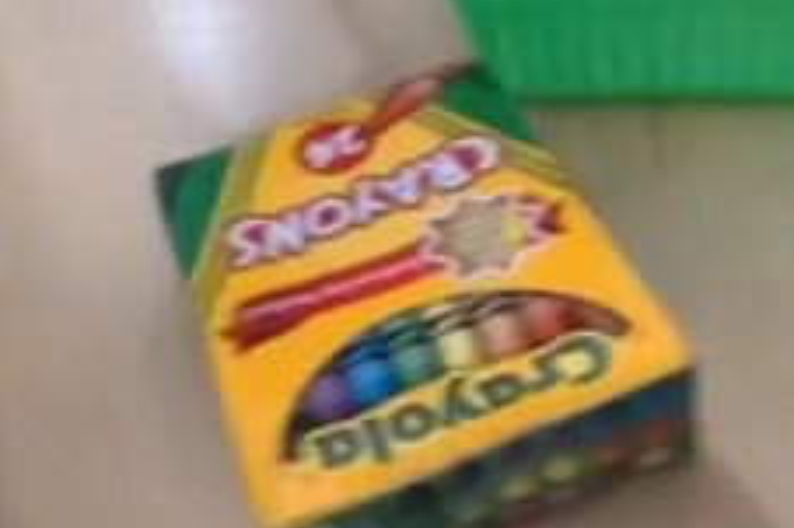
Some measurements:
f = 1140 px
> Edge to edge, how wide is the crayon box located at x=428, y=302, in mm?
71
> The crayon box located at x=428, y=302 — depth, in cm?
19.4
